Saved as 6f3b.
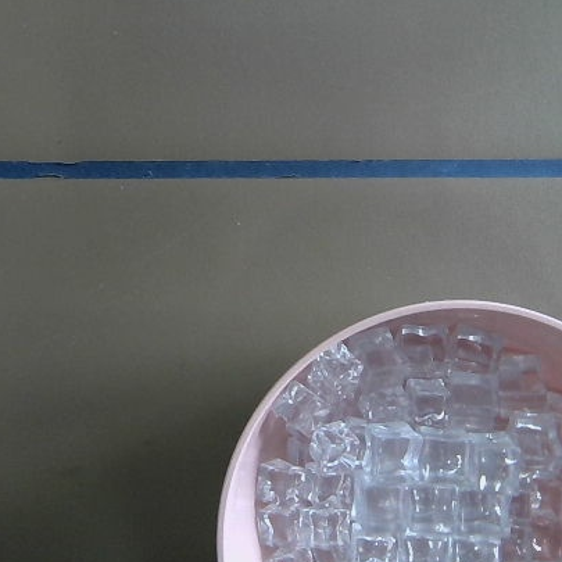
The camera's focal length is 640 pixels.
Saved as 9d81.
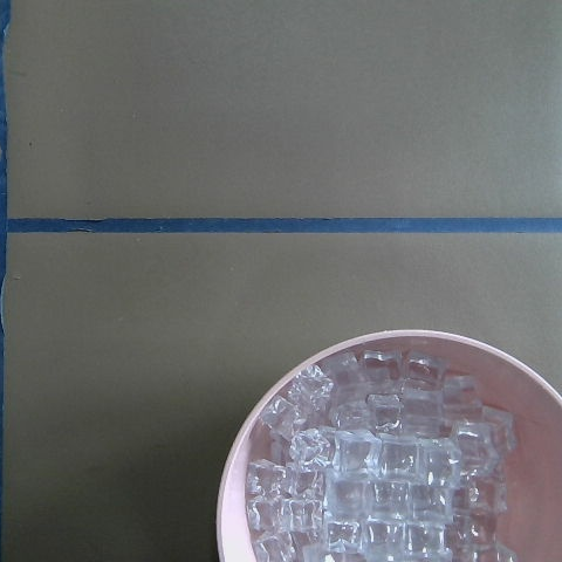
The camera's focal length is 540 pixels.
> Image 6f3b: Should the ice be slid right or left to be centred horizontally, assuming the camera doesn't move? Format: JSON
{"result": "left"}
